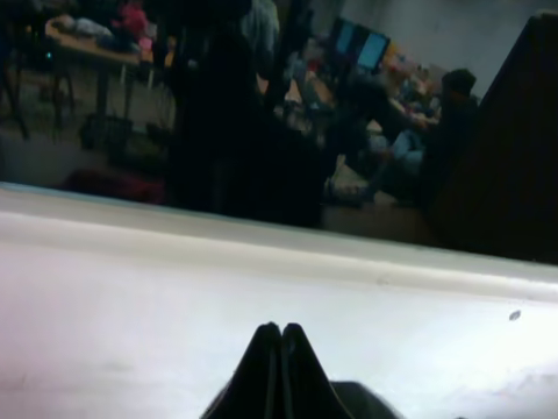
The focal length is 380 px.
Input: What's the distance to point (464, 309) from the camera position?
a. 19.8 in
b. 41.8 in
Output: a
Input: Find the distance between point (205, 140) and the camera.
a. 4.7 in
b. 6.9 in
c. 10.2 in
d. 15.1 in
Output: d
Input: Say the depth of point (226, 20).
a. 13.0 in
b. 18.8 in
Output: a
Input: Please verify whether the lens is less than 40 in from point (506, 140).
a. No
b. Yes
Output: b
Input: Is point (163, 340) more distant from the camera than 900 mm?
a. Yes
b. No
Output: b
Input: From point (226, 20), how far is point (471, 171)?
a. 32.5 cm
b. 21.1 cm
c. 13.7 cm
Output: a
